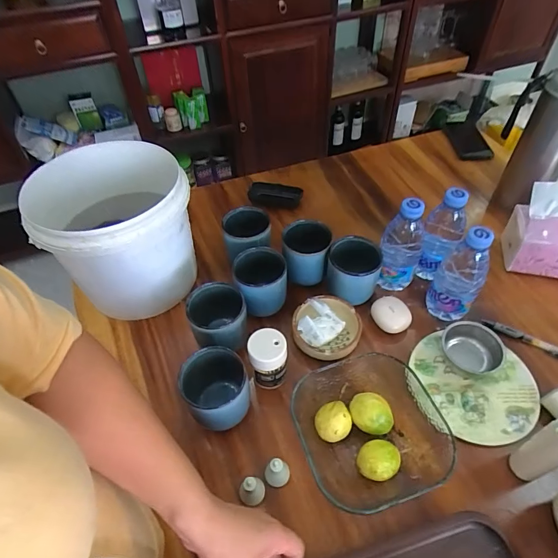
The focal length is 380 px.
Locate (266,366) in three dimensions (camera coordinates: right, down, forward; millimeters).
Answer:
(-16, 111, 483)

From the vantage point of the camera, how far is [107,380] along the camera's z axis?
33.7 centimetres

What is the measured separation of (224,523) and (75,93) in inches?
71.51

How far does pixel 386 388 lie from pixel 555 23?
7.144 feet

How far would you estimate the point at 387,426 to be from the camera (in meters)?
0.46

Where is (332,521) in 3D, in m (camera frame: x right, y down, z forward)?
(0.061, 0.275, 0.433)

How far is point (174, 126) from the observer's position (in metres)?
1.67

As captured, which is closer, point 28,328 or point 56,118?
point 28,328

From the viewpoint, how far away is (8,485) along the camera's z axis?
0.18 metres

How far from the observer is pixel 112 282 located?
1.746 ft

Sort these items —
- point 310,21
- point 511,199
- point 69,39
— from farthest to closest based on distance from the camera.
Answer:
point 310,21
point 69,39
point 511,199

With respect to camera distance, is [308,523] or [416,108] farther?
[416,108]

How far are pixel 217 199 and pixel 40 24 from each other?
0.95 m

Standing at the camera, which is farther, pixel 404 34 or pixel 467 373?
pixel 404 34

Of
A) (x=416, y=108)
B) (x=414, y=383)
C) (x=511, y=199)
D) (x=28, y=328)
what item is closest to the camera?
(x=28, y=328)

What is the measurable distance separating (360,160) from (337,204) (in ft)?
0.59

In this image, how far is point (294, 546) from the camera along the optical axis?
368 mm

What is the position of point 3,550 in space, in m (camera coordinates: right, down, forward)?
(-0.122, 0.121, 0.170)

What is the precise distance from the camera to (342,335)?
0.58 meters

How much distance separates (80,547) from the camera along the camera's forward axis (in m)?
0.20

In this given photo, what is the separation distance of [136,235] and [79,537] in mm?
350

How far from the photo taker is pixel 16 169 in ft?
4.74

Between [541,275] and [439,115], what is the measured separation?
5.982ft
